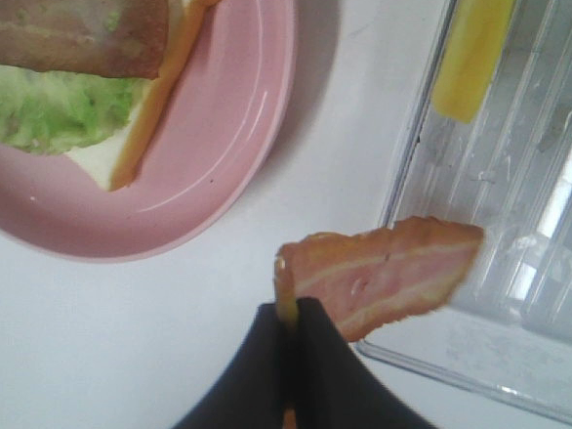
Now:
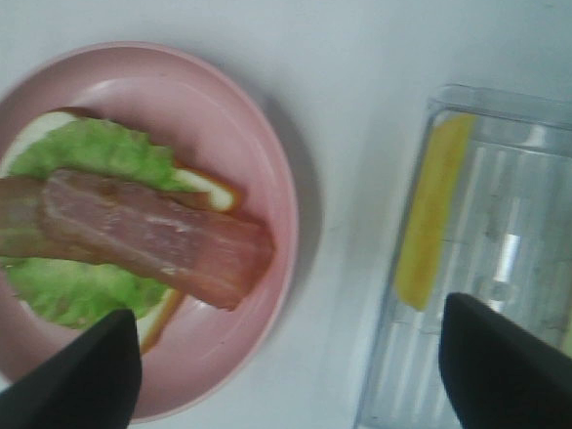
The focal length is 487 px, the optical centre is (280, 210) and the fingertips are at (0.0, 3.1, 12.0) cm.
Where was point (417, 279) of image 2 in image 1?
[466, 71]
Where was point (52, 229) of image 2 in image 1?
out of view
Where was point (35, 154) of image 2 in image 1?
out of view
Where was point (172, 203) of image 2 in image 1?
out of view
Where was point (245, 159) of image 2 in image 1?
out of view
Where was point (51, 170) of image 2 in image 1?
out of view
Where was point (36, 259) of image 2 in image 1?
out of view
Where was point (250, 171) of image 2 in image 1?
out of view
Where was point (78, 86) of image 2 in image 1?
out of view
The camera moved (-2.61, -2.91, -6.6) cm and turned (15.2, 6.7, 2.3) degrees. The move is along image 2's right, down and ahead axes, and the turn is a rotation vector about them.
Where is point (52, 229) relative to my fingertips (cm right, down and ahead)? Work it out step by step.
In image 1: out of view, so can't triangulate
Estimated depth ≈ 27.2 cm
Right of the camera = (x − centre x) × depth ÷ focal length = (52 − 280) × 27.2 ÷ 487 = -12.7 cm
Down from the camera = (y − centre y) × depth ÷ focal length = (229 − 210) × 27.2 ÷ 487 = 1.1 cm
From the fingertips = (right, down, depth) − fingertips = (-12.7, 1.1, 27.2) − (0.0, 3.1, 12.0) = (-12.7, -2.0, 15.2) cm
Between the fingers? no
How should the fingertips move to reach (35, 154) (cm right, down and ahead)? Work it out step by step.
In image 1: out of view, so can't triangulate
Estimated depth ≈ 27.6 cm
Right of the camera ≈ -13.7 cm
Down from the camera ≈ -3.1 cm
From the fingertips = (right, down, depth) − fingertips = (-13.7, -3.1, 27.6) − (0.0, 3.1, 12.0) = (-13.7, -6.2, 15.6) cm
Between the fingers? no
